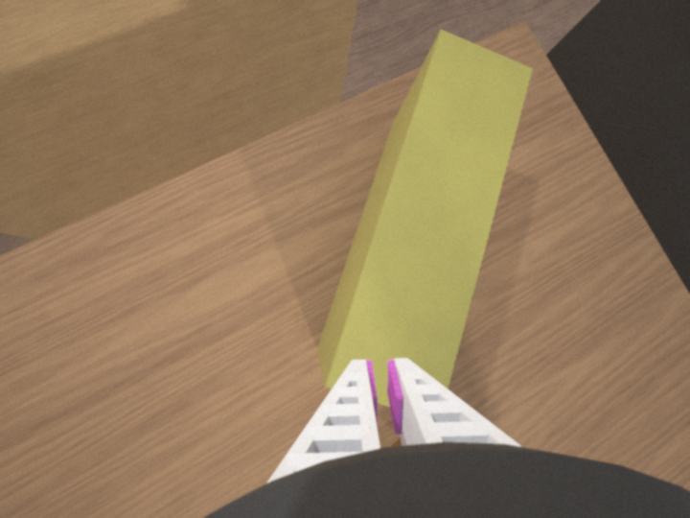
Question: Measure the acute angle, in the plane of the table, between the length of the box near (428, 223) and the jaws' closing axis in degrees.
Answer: 70°

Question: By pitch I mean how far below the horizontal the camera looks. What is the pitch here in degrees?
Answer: 80°

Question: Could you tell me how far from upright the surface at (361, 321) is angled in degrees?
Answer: 90°

